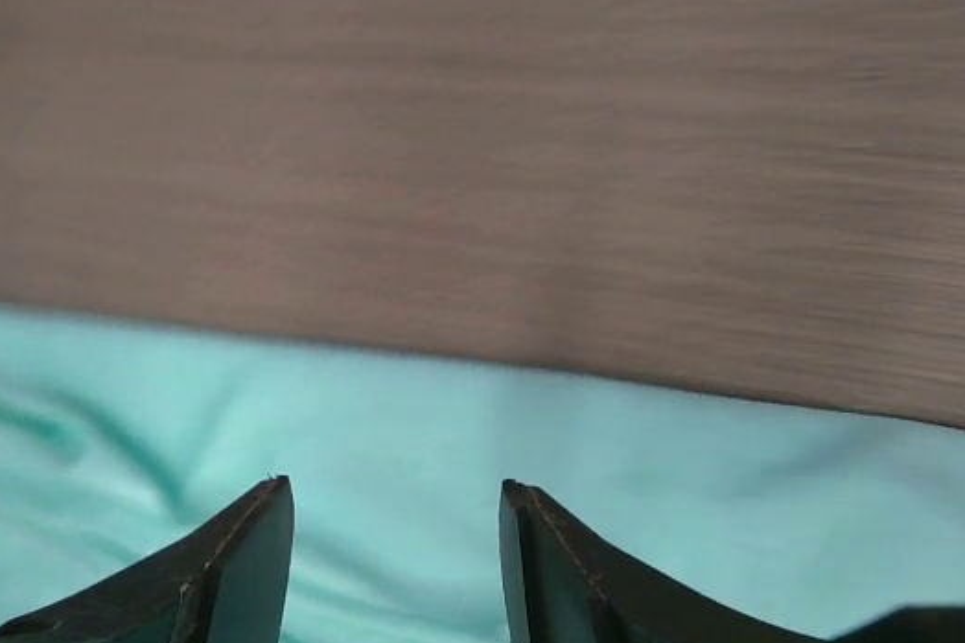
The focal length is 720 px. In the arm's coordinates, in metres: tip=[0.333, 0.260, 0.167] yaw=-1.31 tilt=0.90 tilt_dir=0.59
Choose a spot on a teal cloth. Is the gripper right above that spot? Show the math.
Teal cloth: pixel (52, 446)
Spot straight below the gripper: (540, 452)
Offset right in the image: about -0.257 m
Offset up in the image: about -0.007 m
Image right, in the arm's axes = (cos(yaw), sin(yaw)) = (cos(-1.31), sin(-1.31)) = (0.258, -0.966)
Image up, in the arm's axes = (-sin(yaw), cos(yaw)) = (0.966, 0.258)
Move = offset right * image right + offset up * image up = -0.257 * (0.258, -0.966) + (-0.007) * (0.966, 0.258) = (-0.073, 0.246) m
Target = tip + move = (0.333, 0.260) + (-0.073, 0.246) = (0.260, 0.506) m
Length of the move = sqrt((-0.073)^2 + 0.246^2) = 0.257 m
Lined up (within 0.02 m)? 0.257 >= 0.02, so no
